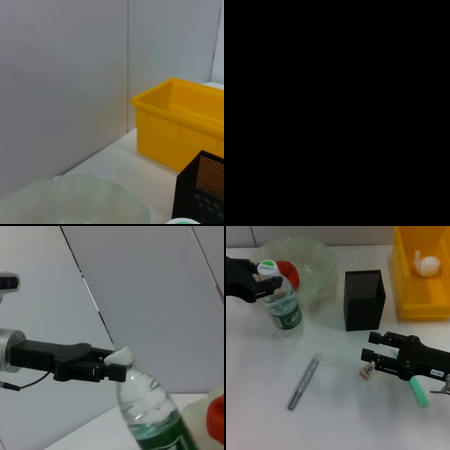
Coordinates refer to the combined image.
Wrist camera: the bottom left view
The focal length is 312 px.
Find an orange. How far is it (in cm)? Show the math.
Position in the image: (222, 414)
Edge pixels: (221, 395), (221, 443)
Apparent size = 443 − 395 = 48 px
Physical size ≈ 6.7 cm
Distance = focal length × physical size ÷ apparent size = 312 × 6.7 ÷ 48 = 43.6 cm
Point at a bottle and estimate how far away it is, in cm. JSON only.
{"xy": [153, 422], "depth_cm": 34.0}
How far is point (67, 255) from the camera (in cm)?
90.6
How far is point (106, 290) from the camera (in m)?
0.85
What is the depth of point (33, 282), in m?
0.86
